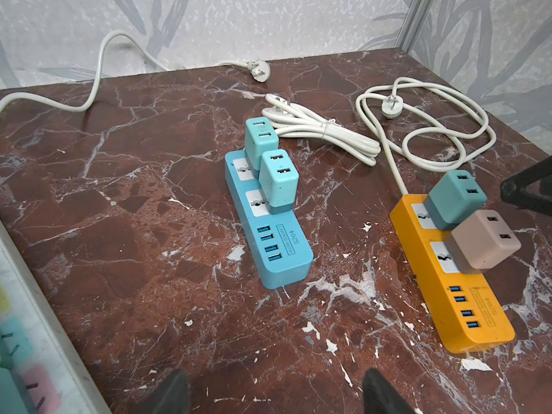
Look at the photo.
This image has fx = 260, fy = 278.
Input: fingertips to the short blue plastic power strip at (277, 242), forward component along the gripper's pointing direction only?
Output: about 6.3 inches
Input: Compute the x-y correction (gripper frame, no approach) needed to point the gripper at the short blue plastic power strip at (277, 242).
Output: right by 0.1 inches; down by 1.3 inches
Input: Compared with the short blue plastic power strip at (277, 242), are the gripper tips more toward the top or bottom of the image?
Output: bottom
